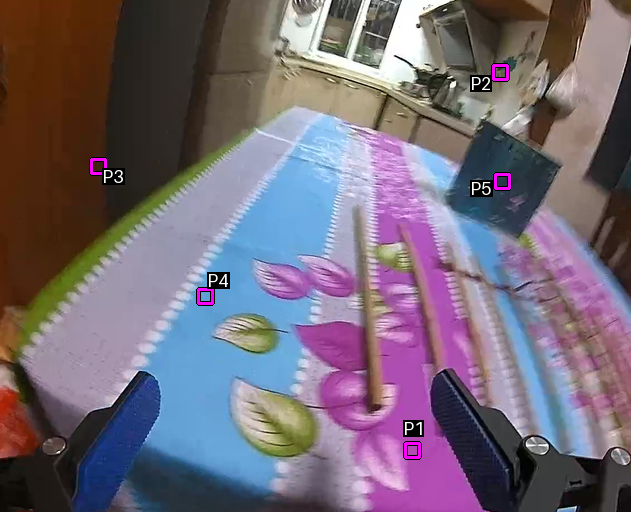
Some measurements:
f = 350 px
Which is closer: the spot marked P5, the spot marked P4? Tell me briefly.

Should be the spot marked P4.

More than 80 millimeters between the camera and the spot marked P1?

Yes.

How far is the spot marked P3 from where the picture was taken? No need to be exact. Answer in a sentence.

It's about 796 millimeters away.

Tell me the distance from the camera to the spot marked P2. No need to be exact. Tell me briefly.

Estimated at 1866 millimeters.

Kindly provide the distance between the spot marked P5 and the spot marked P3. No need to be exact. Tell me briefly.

Estimated: 945 millimeters.

